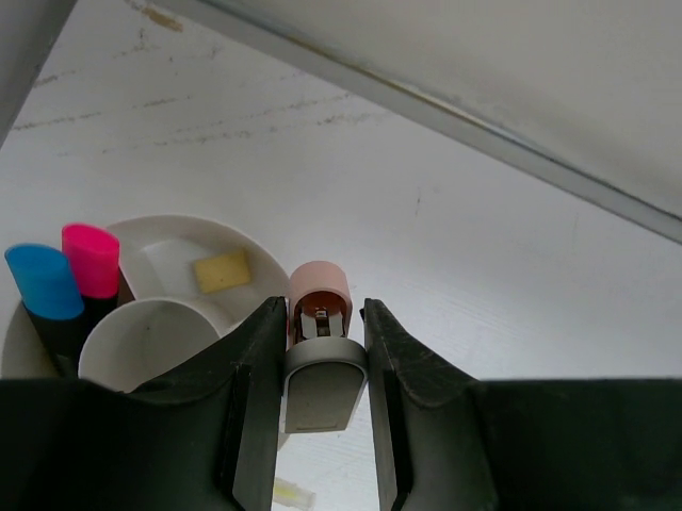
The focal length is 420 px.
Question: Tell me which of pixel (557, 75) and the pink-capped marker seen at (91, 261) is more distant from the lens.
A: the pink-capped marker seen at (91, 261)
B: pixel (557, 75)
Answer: B

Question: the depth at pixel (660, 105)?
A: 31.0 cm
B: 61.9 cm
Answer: A

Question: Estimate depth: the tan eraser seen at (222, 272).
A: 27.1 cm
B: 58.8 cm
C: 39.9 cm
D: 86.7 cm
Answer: A

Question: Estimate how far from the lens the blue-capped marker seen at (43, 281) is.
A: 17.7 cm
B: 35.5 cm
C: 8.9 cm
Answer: A

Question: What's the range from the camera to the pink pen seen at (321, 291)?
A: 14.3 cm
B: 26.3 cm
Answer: A

